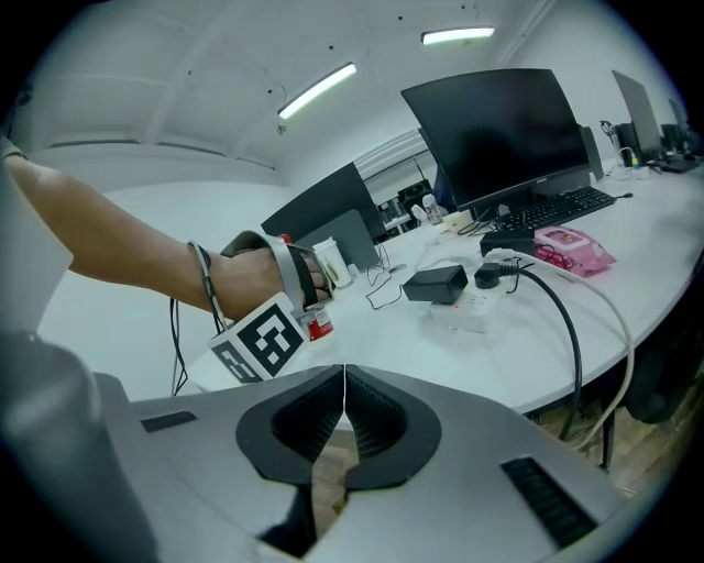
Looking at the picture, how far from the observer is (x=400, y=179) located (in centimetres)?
286.9

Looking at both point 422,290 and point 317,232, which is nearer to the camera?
point 422,290

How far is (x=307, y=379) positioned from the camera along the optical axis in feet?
0.274

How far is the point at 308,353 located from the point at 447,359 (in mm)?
259

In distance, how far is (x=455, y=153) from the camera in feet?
1.043

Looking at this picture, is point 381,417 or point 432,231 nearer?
point 381,417

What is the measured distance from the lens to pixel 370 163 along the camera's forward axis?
2.557 m

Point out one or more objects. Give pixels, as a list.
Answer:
- bottle [319,323]

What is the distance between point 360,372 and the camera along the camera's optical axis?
94mm

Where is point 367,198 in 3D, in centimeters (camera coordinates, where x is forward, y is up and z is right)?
(69.4, 37.4, 7.8)

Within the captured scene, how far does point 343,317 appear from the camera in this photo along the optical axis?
0.406 m

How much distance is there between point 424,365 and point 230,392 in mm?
192

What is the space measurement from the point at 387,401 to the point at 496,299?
0.210 meters

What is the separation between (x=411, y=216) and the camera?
96.98 inches

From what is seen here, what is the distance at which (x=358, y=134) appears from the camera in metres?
2.352

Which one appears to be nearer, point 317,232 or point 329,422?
point 329,422

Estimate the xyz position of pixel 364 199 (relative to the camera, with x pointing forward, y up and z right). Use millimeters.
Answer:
(698, 370, 63)

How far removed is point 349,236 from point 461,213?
0.456m
